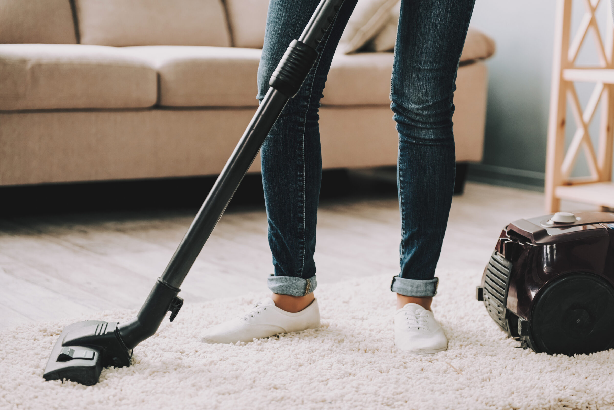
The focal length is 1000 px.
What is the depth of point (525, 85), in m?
4.235
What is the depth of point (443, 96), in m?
2.008
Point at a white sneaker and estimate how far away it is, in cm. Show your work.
Pixel: (263, 323)
Opposite edges: (198, 337), (318, 312)
Size in the image = √((318 − 198)² + (337 − 312)²) = 123 px
True size ≈ 25.1 cm
Distance = focal length × true size / size in the image = 1000 × 25.1 / 123 = 204.1 cm
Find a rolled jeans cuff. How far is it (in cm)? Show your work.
Pixel: (292, 285)
Opposite edges: (267, 284), (317, 286)
Size in the image = √((317 − 267)² + (286 − 284)²) = 50 px
True size ≈ 10.2 cm
Distance = focal length × true size / size in the image = 1000 × 10.2 / 50 = 204.0 cm
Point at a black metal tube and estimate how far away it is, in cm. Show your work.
Pixel: (224, 188)
Opposite edges: (169, 283), (279, 92)
Size in the image = √((279 − 169)² + (283 − 92)²) = 220 px
True size ≈ 39.4 cm
Distance = focal length × true size / size in the image = 1000 × 39.4 / 220 = 179.1 cm
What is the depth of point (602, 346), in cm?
198.1
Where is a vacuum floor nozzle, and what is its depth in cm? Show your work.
Pixel: (86, 352)
Opposite edges: (45, 369), (120, 339)
Size in the image = √((120 − 45)² + (369 − 339)²) = 81 px
True size ≈ 15.0 cm
Distance = focal length × true size / size in the image = 1000 × 15.0 / 81 = 185.2 cm
